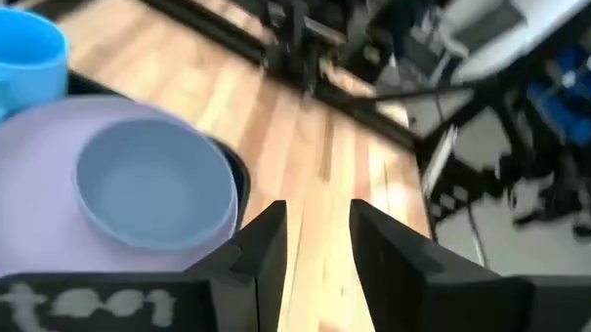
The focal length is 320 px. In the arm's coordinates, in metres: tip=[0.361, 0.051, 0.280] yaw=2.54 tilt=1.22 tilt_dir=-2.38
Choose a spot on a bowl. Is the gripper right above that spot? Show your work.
Bowl: at (154, 181)
Spot straight below the gripper: below the picture
Error right in the picture ~ -0.063 m
Error up in the picture ~ 0.186 m
Picture right, in the arm's axes = (cos(yaw), sin(yaw)) = (cos(2.54), sin(2.54)) = (-0.824, 0.566)
Picture up, in the arm's axes = (-sin(yaw), cos(yaw)) = (-0.566, -0.824)
Move = error right * picture right + error up * picture up = -0.063 * (-0.824, 0.566) + 0.186 * (-0.566, -0.824) = (-0.053, -0.189) m
New position = tip + move = (0.361, 0.051) + (-0.053, -0.189) = (0.308, -0.138) m
Distance to move = sqrt((-0.053)**2 + (-0.189)**2) = 0.196 m
Lined up (within 0.02 m)? 0.196 >= 0.02, so no
